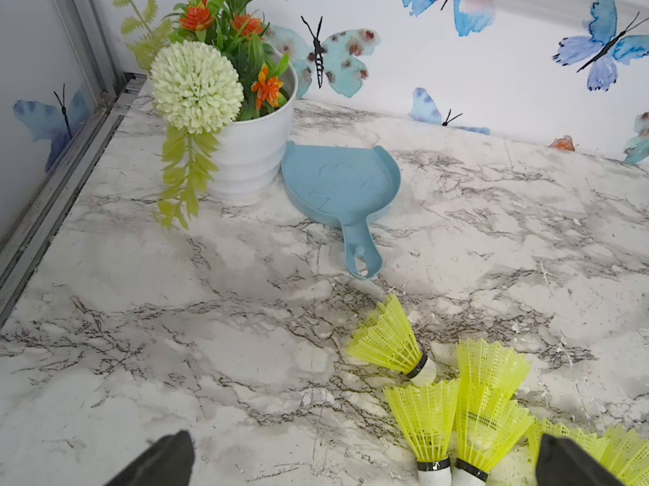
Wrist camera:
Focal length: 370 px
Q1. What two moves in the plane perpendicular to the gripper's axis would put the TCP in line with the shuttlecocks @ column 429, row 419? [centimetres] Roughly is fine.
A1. right by 5, down by 16

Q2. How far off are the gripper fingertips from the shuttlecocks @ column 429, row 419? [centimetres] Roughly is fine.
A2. 21

